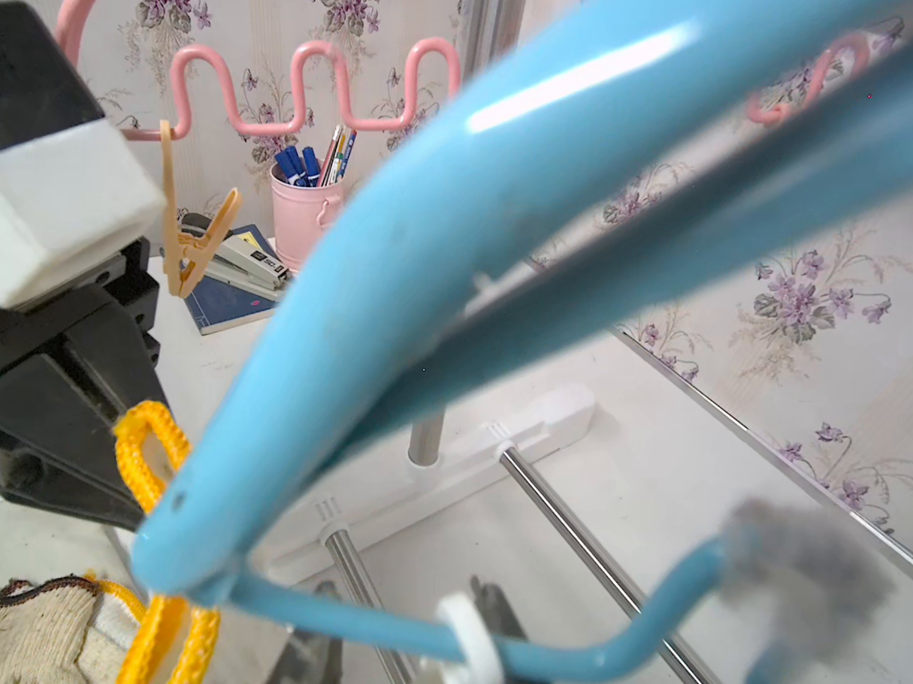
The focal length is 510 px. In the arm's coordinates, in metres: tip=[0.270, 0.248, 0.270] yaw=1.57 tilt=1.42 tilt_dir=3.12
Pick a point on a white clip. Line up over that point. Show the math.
White clip: at (477, 678)
Where the gripper would land: (402, 612)
Gap right in the picture ~ 0.009 m
Gap up in the picture ~ -0.017 m
Picture right, in the arm's axes = (cos(yaw), sin(yaw)) = (cos(1.57), sin(1.57)) = (0.001, 1.000)
Picture up, in the arm's axes = (-sin(yaw), cos(yaw)) = (-1.000, 0.001)
Move = gap right * picture right + gap up * picture up = 0.009 * (0.001, 1.000) + (-0.017) * (-1.000, 0.001) = (0.017, 0.009) m
Goal = tip + move = (0.270, 0.248) + (0.017, 0.009) = (0.287, 0.257) m
Distance to move = sqrt(0.017**2 + 0.009**2) = 0.019 m
Lined up to begin with (within 0.02 m)? 0.019 < 0.02, so yes
